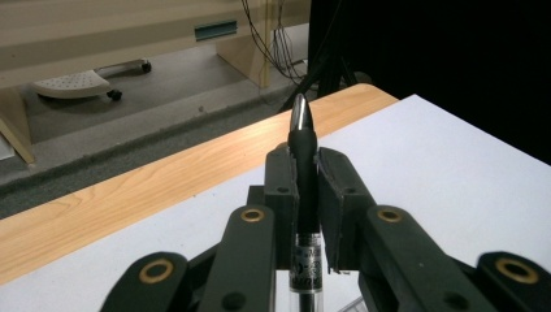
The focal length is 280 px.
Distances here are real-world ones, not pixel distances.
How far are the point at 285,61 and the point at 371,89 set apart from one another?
123.7 cm

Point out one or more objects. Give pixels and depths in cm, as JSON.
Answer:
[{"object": "black pen", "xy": [303, 169], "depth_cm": 9.4}]

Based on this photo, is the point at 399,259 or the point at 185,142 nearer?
the point at 399,259

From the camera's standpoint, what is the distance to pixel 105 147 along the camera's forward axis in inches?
48.77

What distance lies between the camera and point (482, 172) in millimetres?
350

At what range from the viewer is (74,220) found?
29.7cm

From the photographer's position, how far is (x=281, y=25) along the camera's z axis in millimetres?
1473

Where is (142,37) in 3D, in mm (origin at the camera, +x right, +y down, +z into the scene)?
(-545, -486, 1144)

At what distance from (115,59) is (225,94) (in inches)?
23.25

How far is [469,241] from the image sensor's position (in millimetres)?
280

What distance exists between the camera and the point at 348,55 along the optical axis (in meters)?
1.353

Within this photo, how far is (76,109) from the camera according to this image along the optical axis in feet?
4.663

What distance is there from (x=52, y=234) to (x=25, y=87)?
1.757m

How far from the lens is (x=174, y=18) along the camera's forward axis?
3.863 feet

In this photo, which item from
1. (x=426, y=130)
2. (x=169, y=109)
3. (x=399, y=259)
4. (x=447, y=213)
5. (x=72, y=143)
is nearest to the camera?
(x=399, y=259)

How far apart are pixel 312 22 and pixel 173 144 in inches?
35.41

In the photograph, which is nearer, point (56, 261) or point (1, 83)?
point (56, 261)

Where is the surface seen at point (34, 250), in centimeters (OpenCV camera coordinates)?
(-23.4, 9.1, 27.1)
